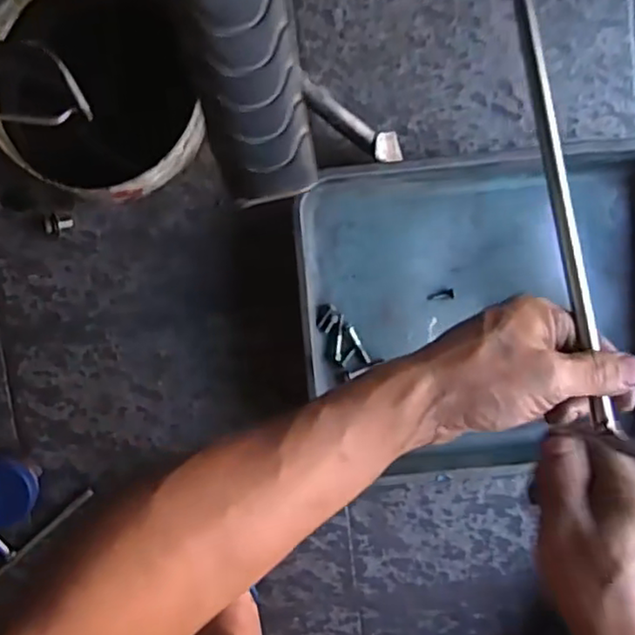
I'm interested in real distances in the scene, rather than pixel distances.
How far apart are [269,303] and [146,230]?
12.9 cm

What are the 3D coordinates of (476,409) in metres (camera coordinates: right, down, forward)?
(0.082, 0.049, 0.346)

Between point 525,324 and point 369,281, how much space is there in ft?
0.801

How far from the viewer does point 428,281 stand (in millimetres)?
605

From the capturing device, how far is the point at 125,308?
1.864 ft

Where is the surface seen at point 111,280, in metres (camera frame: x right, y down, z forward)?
(-0.188, -0.032, 0.565)

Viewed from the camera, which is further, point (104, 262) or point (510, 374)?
point (104, 262)

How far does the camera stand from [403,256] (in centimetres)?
60.2

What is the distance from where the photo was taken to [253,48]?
0.619ft

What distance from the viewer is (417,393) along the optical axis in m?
0.344

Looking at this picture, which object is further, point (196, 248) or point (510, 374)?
point (196, 248)

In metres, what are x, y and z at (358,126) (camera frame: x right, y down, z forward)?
(0.031, -0.156, 0.550)

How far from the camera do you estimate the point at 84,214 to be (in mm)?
556

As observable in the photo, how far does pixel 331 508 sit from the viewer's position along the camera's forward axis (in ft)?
1.166

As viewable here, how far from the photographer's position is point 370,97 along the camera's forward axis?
1.937 ft

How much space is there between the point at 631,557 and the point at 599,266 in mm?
327

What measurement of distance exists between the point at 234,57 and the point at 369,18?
445 mm

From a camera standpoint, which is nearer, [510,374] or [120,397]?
[510,374]

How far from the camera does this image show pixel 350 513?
606 millimetres

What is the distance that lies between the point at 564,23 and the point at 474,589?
52.3 cm

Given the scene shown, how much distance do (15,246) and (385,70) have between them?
0.362 metres
